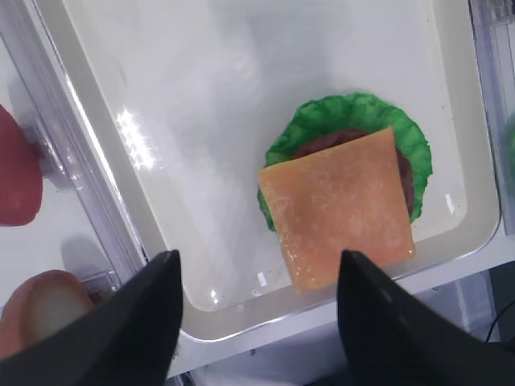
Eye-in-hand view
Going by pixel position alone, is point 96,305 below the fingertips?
Yes.
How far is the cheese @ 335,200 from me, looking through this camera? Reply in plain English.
The depth is 9.5 inches.
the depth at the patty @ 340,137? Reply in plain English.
Roughly 9.5 inches.
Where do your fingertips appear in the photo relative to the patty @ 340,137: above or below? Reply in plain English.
The fingertips appear below the patty @ 340,137 in the photo.
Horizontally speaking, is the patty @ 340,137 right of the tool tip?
yes
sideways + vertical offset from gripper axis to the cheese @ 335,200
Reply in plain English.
Move the gripper 1.9 inches right and 1.3 inches down.
